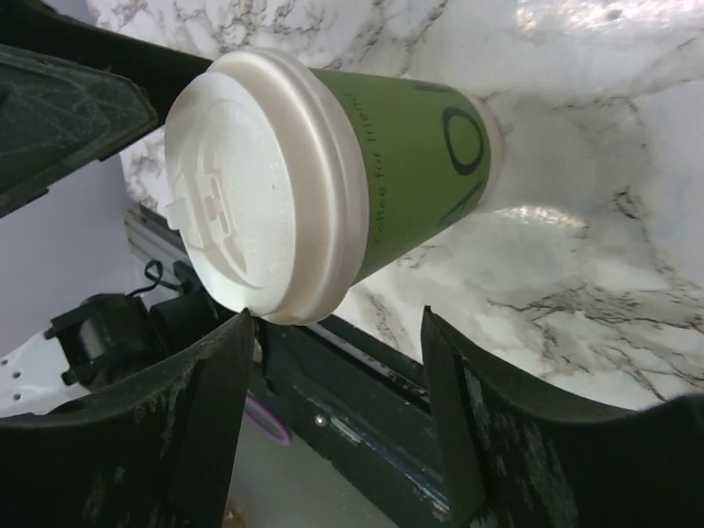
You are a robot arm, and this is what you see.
Suppose the gripper slides to the right. Is it moving toward the white lid?
No
If the gripper's fingertips can travel only 10 cm, is the cup out of reach?
No
